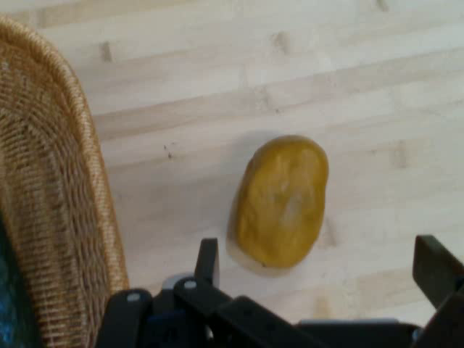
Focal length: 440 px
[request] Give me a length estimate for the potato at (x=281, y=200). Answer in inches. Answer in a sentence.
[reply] The maximum extent of the potato at (x=281, y=200) is roughly 3.6 inches.
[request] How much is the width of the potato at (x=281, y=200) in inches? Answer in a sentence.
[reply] Measured across, the potato at (x=281, y=200) comes to 2.3 inches.
